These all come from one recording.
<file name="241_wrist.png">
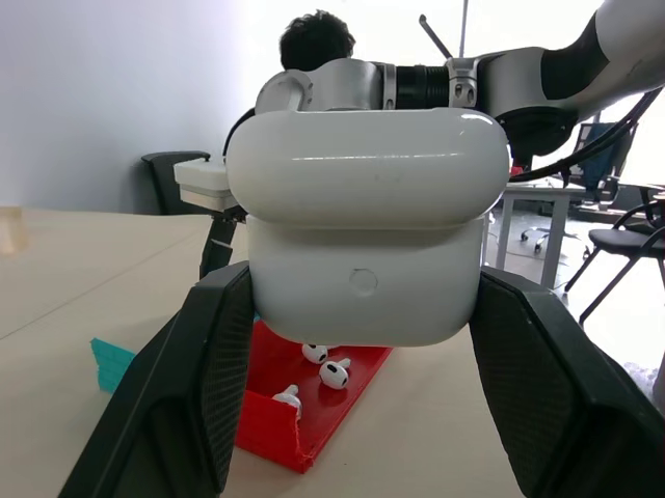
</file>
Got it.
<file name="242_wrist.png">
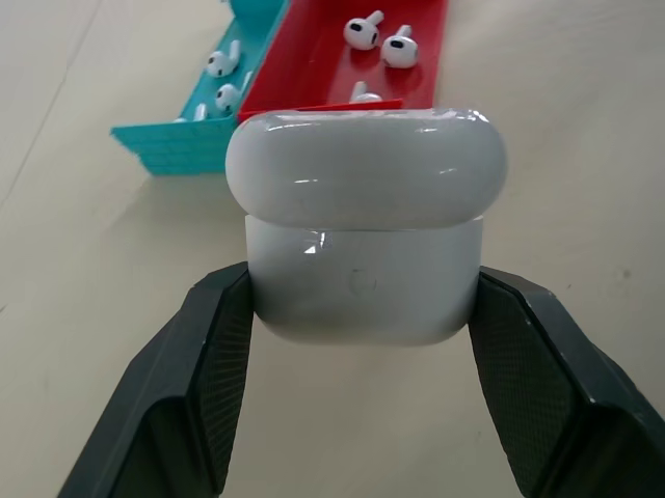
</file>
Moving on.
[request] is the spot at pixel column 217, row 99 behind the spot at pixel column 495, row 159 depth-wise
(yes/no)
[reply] yes
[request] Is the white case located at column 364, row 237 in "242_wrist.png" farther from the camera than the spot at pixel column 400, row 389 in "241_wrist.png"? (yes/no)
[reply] no
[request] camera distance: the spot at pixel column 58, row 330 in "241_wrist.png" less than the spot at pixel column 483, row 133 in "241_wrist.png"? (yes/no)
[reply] no
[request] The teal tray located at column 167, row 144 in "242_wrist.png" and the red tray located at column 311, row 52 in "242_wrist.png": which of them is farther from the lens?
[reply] the red tray
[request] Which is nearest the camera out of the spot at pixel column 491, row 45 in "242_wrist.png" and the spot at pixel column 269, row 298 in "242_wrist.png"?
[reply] the spot at pixel column 269, row 298 in "242_wrist.png"
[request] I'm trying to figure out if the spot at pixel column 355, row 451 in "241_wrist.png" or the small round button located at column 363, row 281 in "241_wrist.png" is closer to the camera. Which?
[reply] the small round button located at column 363, row 281 in "241_wrist.png"
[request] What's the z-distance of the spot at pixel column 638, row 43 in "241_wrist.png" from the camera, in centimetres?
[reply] 22.9 cm
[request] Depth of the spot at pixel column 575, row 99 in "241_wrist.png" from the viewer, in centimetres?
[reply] 26.3 cm
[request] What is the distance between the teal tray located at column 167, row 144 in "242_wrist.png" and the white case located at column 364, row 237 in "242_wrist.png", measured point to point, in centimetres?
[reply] 19.2 cm
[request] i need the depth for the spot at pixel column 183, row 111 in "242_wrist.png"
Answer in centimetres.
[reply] 29.0 cm
